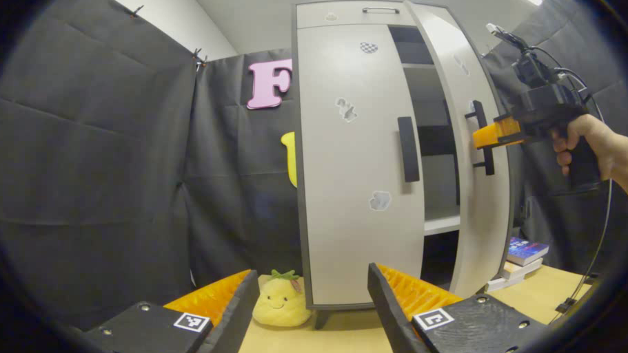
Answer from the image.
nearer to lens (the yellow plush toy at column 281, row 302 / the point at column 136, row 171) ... The yellow plush toy at column 281, row 302
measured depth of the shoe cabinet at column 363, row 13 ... 481mm
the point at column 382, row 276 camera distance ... 127mm
